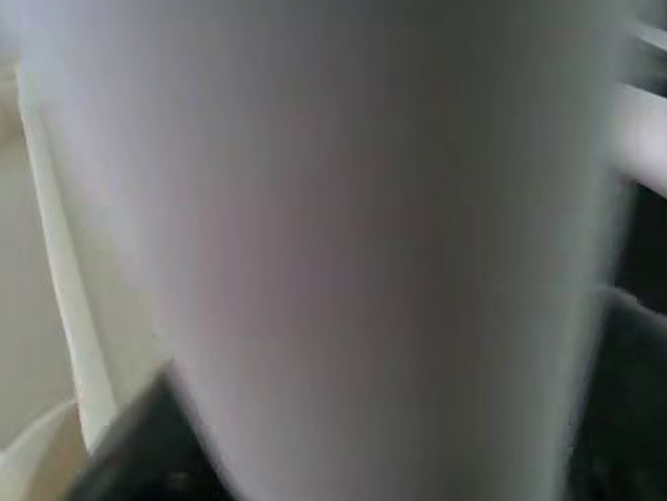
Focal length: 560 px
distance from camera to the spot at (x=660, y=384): 60mm
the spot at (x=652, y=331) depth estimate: 66mm
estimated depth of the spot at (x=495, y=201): 51mm
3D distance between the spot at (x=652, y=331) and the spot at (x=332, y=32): 52mm
